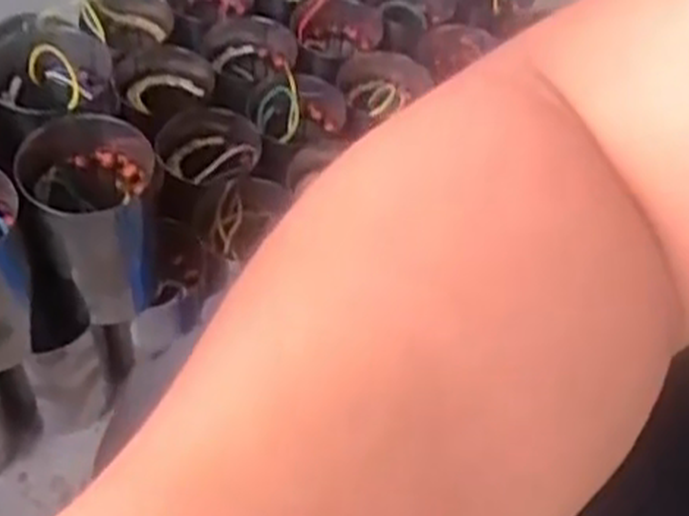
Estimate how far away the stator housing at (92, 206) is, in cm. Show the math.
Endpoints: (55, 117), (144, 309)
Real size ≈ 15.6 cm
Size in pixels = √((144 − 55)² + (309 − 117)²) = 212 px
Focal length ≈ 960 px
Distance from the camera = focal length × real size / size in pixels = 960 × 15.6 / 212 = 70.6 cm
